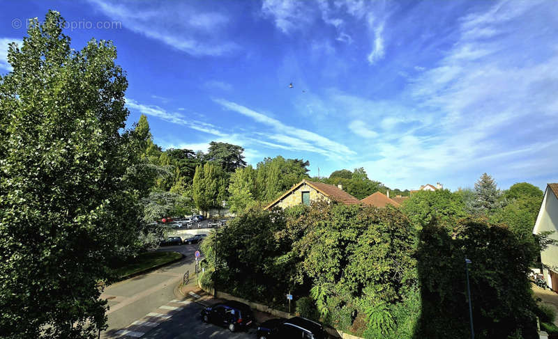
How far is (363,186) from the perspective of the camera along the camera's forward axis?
2763 inches

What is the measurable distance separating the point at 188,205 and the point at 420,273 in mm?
35703

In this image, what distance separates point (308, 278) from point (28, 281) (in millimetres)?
14652

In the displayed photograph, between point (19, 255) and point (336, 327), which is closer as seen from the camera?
point (19, 255)

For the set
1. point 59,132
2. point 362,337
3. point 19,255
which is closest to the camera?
point 19,255

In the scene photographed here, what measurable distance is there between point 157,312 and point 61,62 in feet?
50.3

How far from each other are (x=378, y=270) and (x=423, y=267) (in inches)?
84.5

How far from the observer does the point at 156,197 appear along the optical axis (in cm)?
2645

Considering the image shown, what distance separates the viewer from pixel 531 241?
35.6 feet

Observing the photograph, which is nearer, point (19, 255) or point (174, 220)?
point (19, 255)

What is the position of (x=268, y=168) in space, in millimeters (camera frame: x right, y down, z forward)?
(-2662, -367, 64750)

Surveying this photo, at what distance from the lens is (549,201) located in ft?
72.6

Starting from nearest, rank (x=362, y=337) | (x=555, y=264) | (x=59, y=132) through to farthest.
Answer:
1. (x=59, y=132)
2. (x=362, y=337)
3. (x=555, y=264)

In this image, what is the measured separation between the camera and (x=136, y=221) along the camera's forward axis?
30.3 feet

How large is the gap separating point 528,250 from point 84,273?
16.2m

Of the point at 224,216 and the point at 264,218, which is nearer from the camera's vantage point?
the point at 264,218

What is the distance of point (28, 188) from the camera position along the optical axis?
19.8ft

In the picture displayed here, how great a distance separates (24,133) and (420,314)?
56.0ft

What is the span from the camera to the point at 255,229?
17281 mm

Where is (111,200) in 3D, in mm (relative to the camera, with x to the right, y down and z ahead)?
(-4976, 914, 7328)

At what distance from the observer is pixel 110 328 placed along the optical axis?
45.9 feet

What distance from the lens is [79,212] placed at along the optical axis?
656 centimetres

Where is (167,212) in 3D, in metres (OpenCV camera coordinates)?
(-11.66, 4.50, 25.62)
